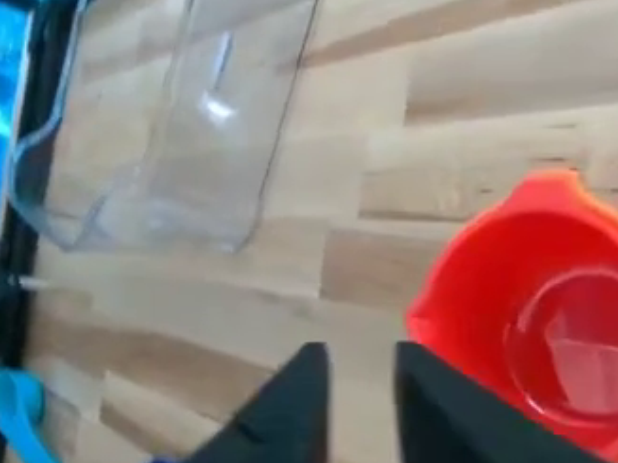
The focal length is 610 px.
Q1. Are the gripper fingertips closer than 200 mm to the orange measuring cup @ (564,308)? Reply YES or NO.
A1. YES

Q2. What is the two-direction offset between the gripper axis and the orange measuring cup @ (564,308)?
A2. right: 82 mm, down: 39 mm

